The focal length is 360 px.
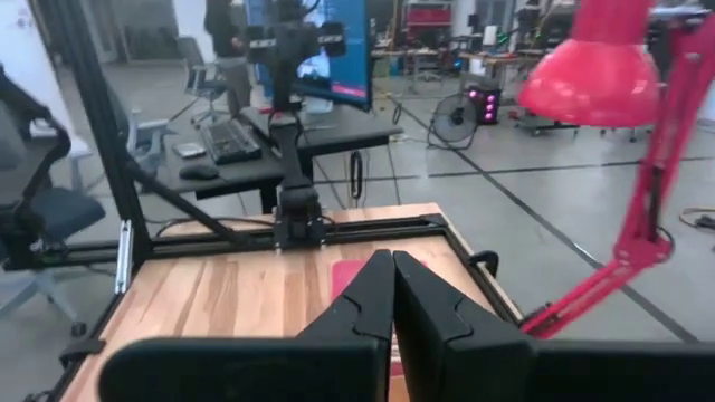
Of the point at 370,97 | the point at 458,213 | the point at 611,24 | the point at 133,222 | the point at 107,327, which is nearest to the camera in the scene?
the point at 611,24

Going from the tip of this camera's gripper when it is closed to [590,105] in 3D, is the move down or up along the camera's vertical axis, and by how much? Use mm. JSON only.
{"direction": "up", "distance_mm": 106}

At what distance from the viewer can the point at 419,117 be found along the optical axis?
5.31 metres

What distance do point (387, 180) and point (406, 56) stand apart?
284.3 centimetres

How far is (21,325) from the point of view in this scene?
1.79 metres

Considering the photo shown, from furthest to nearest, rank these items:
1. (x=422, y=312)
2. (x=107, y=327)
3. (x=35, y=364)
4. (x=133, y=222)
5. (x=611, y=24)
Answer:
(x=35, y=364), (x=133, y=222), (x=107, y=327), (x=611, y=24), (x=422, y=312)

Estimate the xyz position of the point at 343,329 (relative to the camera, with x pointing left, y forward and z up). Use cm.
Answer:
(0.2, 6.1, -2.1)

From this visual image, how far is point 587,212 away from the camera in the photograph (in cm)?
299.5

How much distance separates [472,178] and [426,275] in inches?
147.32

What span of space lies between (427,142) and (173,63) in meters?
3.56

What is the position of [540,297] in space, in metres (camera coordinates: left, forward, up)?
(-1.047, 2.075, -0.543)

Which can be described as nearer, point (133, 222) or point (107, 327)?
point (107, 327)

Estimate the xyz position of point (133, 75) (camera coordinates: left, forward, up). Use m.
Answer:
(3.006, 4.808, 1.711)

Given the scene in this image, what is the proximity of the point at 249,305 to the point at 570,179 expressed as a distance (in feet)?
12.33

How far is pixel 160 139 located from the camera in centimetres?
326.6

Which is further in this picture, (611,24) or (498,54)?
(498,54)

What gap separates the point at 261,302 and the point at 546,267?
214.6cm

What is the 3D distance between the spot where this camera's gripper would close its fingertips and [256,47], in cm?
61.7

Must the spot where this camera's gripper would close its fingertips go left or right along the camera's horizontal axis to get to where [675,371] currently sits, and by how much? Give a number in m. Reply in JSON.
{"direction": "right", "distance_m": 0.020}

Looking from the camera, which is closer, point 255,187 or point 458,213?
point 255,187

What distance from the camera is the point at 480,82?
5.37 metres

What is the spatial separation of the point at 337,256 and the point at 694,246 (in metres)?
2.96

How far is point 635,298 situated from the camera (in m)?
2.06

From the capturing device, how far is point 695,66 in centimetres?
32.2

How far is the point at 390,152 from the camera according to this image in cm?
429.0

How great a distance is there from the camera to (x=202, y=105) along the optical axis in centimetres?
449.1

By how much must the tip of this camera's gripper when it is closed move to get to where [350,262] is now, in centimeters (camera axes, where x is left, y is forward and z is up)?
(2.7, 63.7, -10.4)
